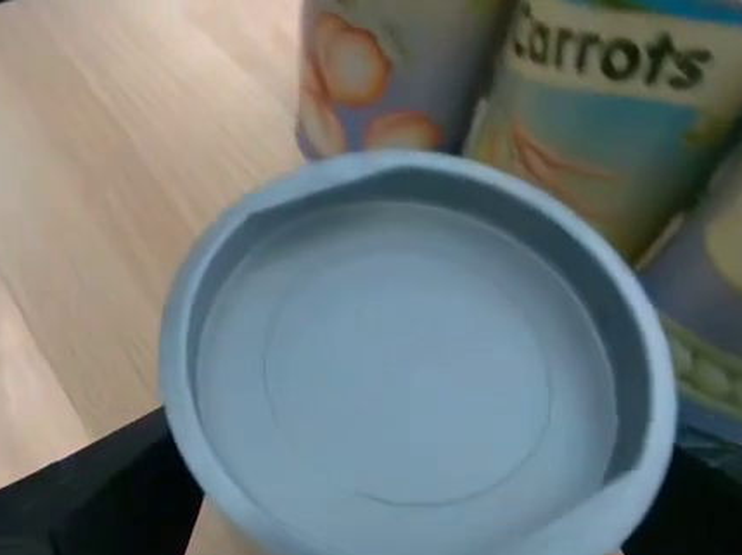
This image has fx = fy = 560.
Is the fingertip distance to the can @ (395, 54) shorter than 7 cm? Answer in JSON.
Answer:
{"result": false}
